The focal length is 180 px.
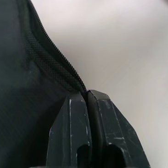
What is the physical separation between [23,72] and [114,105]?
6.6 cm

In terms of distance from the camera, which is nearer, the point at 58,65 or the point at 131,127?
the point at 131,127

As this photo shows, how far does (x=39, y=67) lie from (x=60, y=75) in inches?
0.66

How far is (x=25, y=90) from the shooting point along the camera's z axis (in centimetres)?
10.8

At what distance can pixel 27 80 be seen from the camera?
11.1 cm

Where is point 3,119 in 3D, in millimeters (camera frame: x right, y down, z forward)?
(-45, 20, 99)

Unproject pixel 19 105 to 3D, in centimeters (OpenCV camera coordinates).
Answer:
(-3.8, 1.3, 10.3)

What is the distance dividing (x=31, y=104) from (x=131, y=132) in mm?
59

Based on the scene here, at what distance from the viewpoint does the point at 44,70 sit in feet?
0.368

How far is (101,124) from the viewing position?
67mm

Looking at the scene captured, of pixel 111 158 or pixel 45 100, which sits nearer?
pixel 111 158

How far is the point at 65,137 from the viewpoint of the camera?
0.203 feet

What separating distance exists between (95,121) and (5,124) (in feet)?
0.181

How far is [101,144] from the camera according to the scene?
2.42 inches

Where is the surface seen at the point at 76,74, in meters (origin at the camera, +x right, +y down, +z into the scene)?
(-0.005, -0.006, 0.105)

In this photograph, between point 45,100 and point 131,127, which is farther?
point 45,100

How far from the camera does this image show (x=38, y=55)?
4.57 inches

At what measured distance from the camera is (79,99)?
0.258 ft

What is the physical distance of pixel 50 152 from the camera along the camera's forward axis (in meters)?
0.060

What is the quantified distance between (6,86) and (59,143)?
0.066m
